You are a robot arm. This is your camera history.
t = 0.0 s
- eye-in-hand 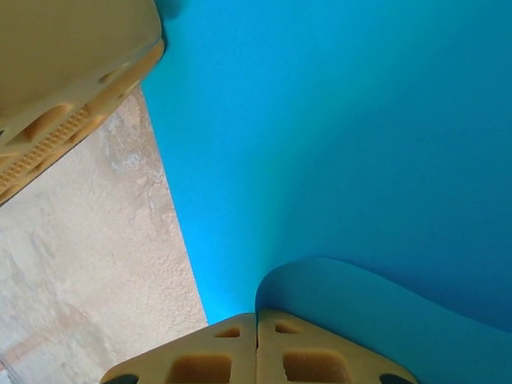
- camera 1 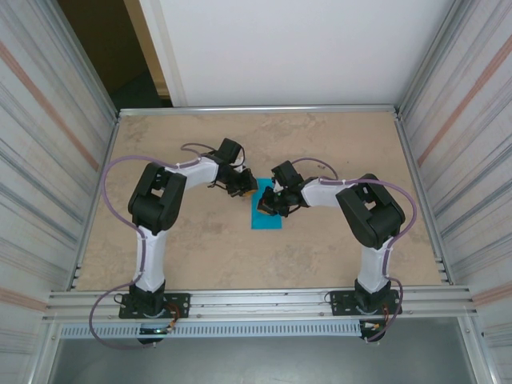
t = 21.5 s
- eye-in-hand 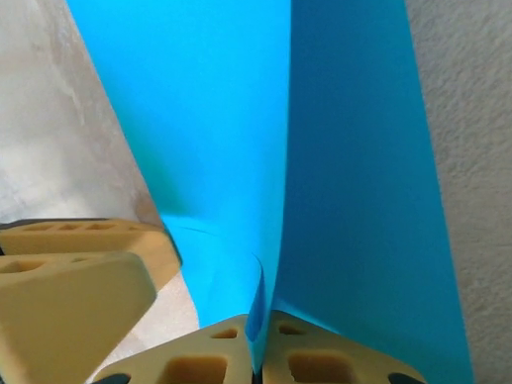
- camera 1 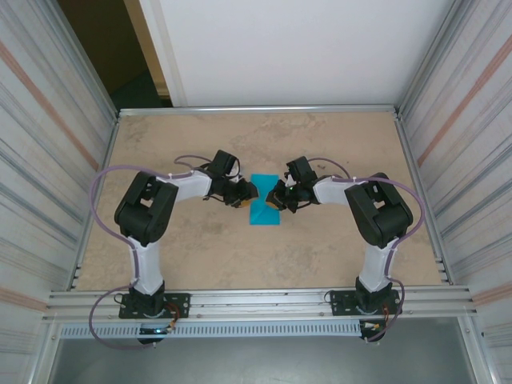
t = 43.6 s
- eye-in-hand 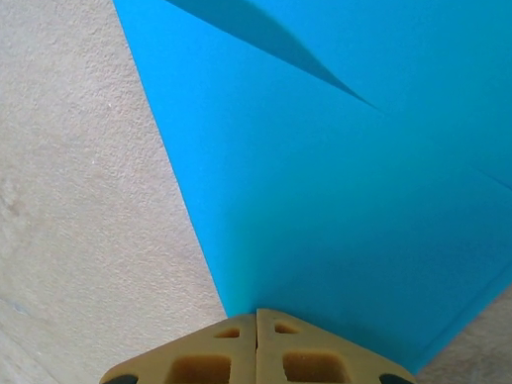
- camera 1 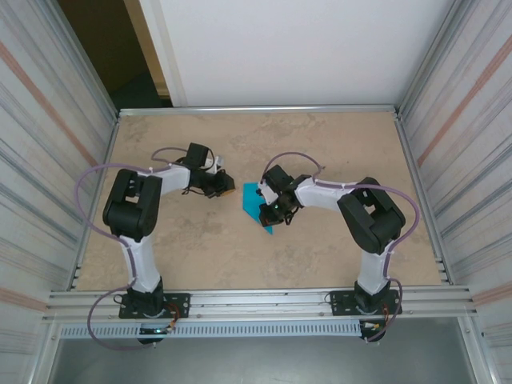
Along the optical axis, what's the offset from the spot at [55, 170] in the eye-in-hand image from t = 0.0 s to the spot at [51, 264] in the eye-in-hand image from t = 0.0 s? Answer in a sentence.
Subtracting the depth of the spot at [55, 170] in the eye-in-hand image from t = 0.0 s from that of the spot at [51, 264] in the eye-in-hand image from t = 0.0 s gives 5.3 cm.
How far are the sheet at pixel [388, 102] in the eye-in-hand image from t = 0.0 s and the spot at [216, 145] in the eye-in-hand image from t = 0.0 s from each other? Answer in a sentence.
As the crow flies, the sheet at pixel [388, 102] in the eye-in-hand image from t = 0.0 s to the spot at [216, 145] in the eye-in-hand image from t = 0.0 s is 3.8 cm.
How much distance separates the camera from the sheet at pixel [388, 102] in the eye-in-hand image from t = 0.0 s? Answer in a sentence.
The depth of the sheet at pixel [388, 102] in the eye-in-hand image from t = 0.0 s is 5.5 cm.
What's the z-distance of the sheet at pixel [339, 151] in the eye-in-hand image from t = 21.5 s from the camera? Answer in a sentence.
From the lens, the sheet at pixel [339, 151] in the eye-in-hand image from t = 21.5 s is about 6.8 cm away.
